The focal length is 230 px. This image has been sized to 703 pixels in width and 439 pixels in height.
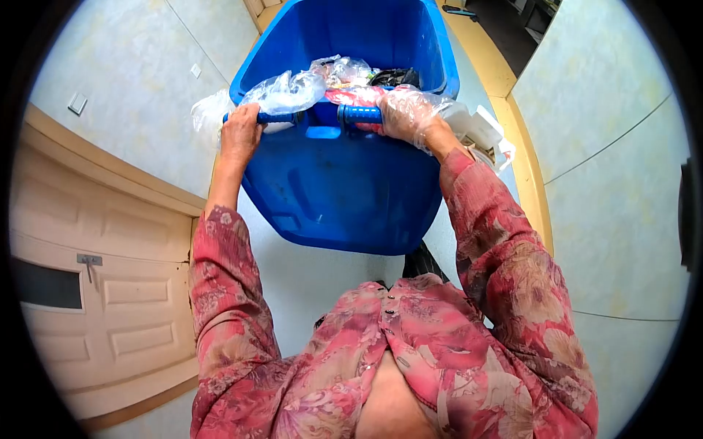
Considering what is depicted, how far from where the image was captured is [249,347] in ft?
0.634

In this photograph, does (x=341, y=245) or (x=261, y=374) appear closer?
(x=261, y=374)

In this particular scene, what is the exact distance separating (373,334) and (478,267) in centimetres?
14.8

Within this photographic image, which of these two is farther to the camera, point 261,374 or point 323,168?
point 323,168

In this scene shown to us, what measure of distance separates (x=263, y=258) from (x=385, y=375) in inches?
52.21

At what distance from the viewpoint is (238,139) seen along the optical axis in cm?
32.2

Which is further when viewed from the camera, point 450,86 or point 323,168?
point 323,168

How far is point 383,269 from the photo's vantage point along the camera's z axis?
1275 mm

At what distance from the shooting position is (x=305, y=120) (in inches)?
15.63

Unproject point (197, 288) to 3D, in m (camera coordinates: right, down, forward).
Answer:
(-0.193, 0.091, 0.219)

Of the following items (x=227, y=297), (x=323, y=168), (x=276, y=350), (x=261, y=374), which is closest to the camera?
(x=261, y=374)

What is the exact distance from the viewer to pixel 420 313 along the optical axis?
0.312 metres

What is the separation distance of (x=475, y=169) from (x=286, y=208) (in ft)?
2.091

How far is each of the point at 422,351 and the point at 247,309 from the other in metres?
0.208

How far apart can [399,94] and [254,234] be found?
124.3 cm

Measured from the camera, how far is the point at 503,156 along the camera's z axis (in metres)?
0.463

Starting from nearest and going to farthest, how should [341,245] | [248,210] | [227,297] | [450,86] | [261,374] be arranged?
1. [261,374]
2. [227,297]
3. [450,86]
4. [341,245]
5. [248,210]

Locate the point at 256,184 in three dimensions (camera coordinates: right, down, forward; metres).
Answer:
(-0.288, -0.092, 0.625)

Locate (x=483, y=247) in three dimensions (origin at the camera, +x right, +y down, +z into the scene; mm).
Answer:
(167, 42, 251)

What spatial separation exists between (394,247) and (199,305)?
2.444 ft

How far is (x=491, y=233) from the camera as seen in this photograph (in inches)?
9.11

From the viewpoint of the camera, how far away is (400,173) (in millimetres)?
518

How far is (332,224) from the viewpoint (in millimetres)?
818
